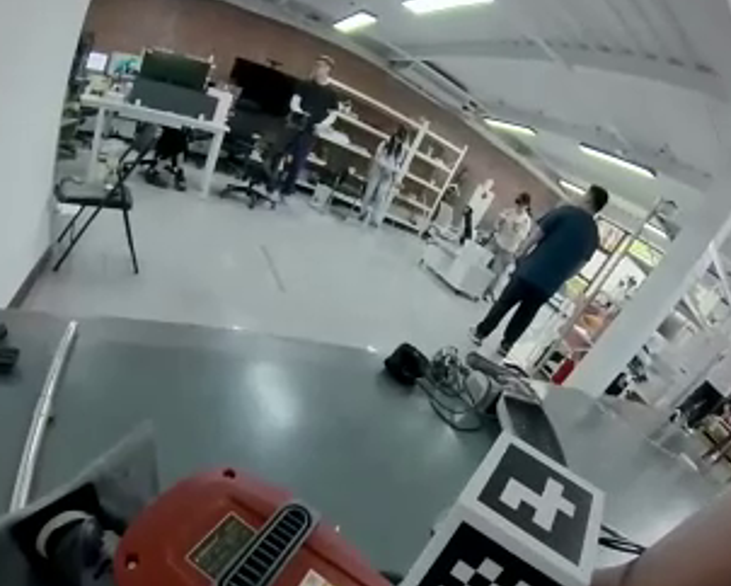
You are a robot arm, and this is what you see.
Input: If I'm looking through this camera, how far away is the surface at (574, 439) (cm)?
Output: 173.9
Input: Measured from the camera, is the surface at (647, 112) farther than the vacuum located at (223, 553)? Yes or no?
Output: Yes.
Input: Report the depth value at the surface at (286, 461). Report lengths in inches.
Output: 34.4
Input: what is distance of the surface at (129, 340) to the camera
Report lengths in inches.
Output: 41.9
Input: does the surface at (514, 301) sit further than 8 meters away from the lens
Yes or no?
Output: No.
